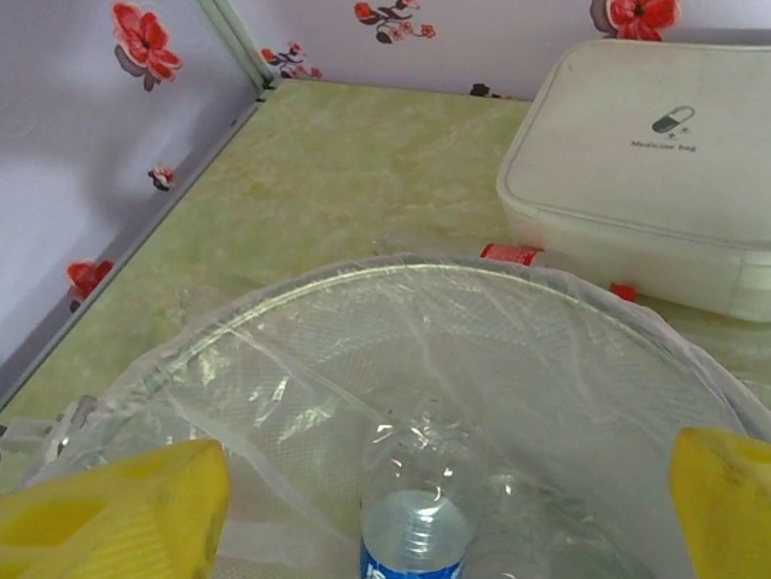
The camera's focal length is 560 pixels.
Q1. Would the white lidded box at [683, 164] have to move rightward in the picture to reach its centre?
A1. No

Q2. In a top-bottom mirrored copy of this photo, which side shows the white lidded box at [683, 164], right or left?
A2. Right

